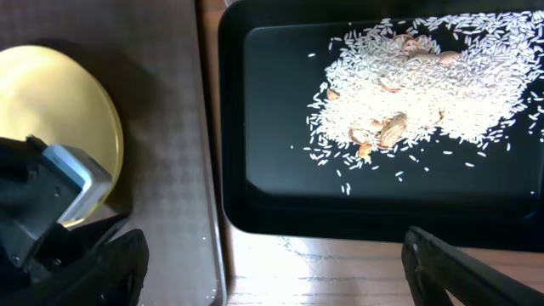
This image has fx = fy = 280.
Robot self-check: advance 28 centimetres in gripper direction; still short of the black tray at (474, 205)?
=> Nope.
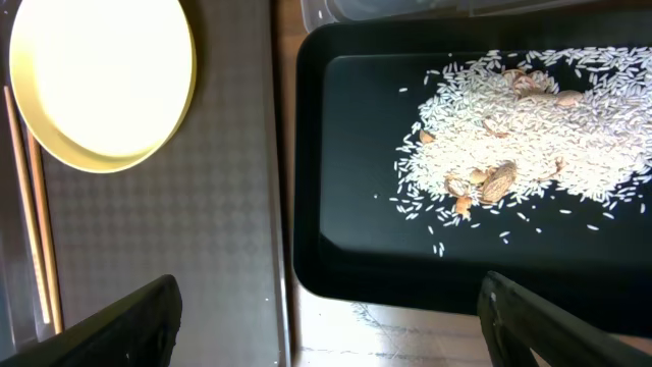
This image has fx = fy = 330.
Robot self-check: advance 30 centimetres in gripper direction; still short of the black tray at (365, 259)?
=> Nope.
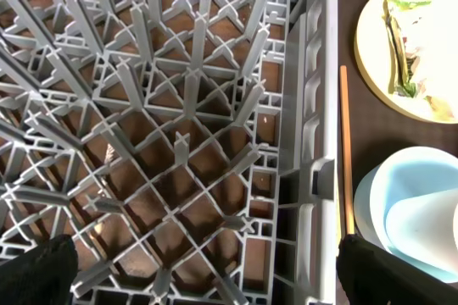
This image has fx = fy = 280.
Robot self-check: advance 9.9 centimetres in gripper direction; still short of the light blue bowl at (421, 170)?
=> Yep.
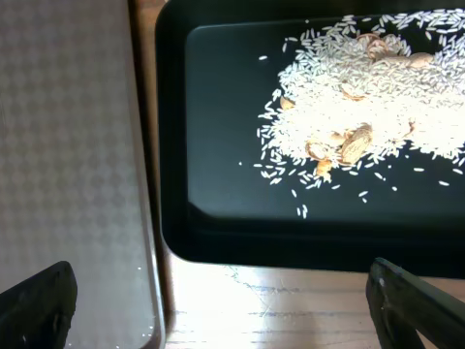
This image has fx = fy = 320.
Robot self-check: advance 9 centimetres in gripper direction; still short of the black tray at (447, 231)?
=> Yep.
